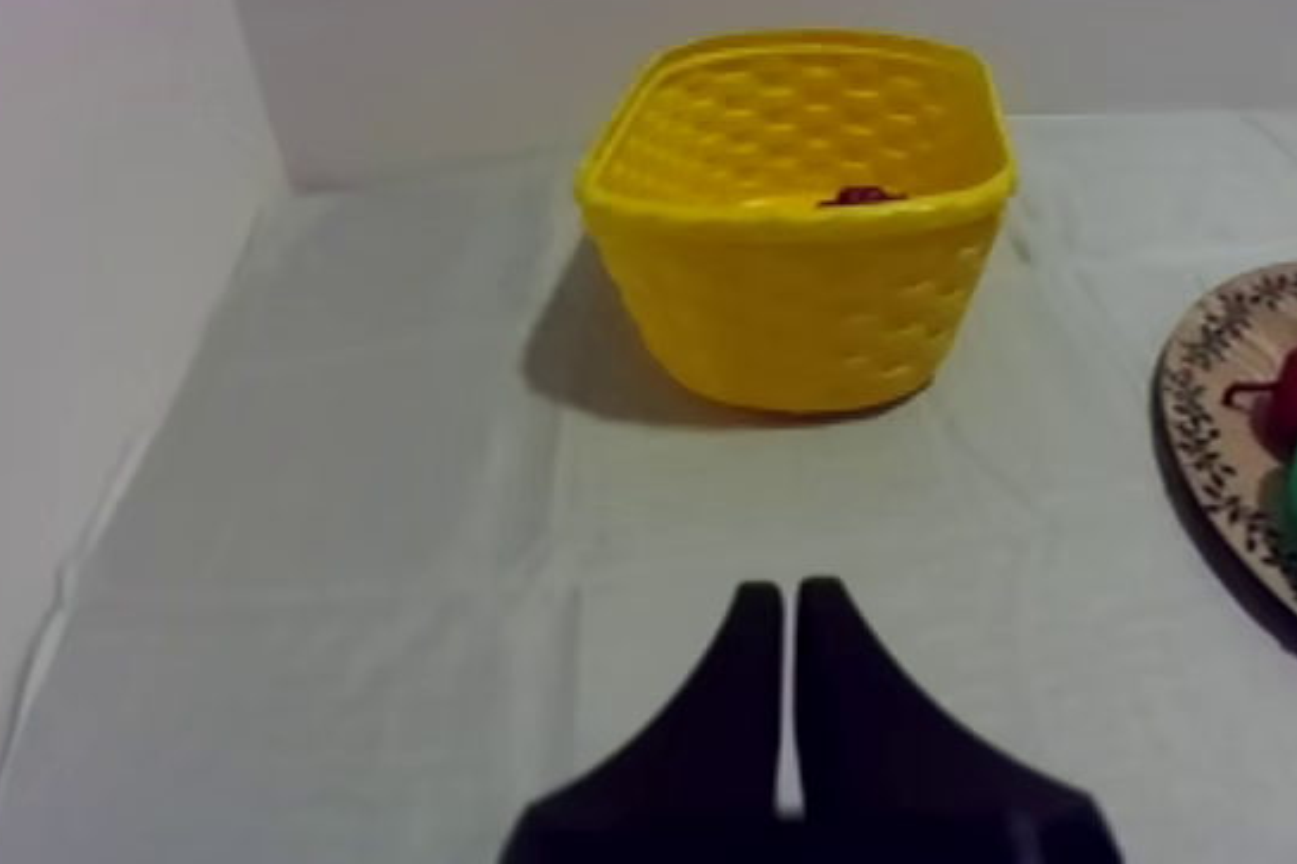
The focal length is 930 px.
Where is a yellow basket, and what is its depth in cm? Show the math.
Position in the image: (793, 296)
Endpoints: (586, 221), (998, 221)
Size in pixels = 998 − 586 = 412 px
Actual size ≈ 17.1 cm
Depth = focal length × actual size ÷ size in pixels = 930 × 17.1 ÷ 412 = 38.6 cm
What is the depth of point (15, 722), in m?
0.307
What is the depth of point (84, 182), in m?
0.403
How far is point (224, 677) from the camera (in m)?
0.331
